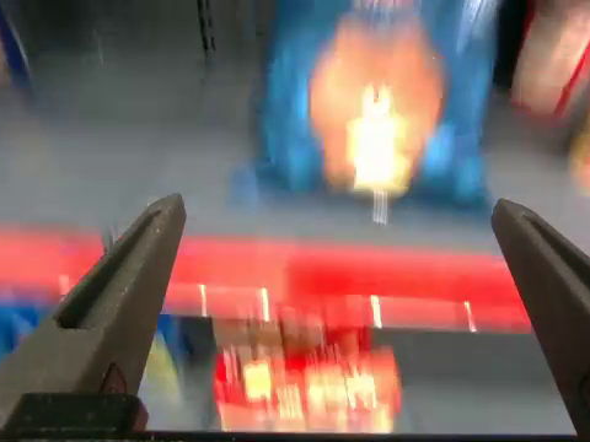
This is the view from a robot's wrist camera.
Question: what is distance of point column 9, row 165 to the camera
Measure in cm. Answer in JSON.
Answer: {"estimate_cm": 33.4}

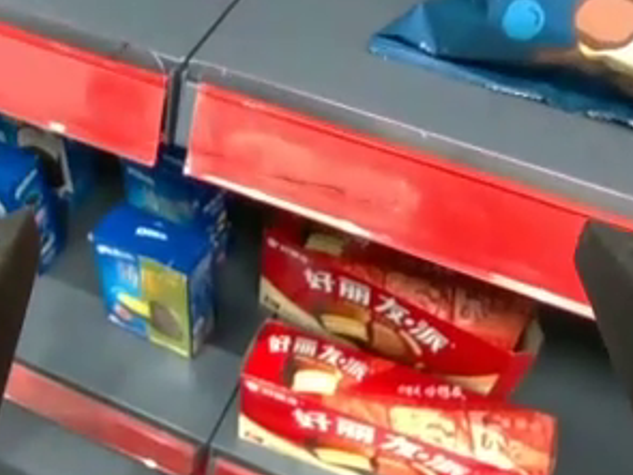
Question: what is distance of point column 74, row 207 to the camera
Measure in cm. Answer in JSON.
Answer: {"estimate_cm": 72.6}

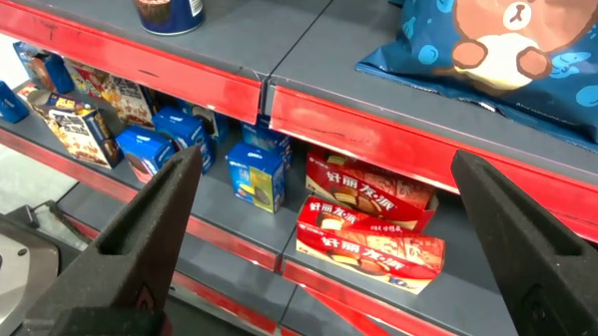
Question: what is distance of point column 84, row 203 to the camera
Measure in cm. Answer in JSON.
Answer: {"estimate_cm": 109.3}

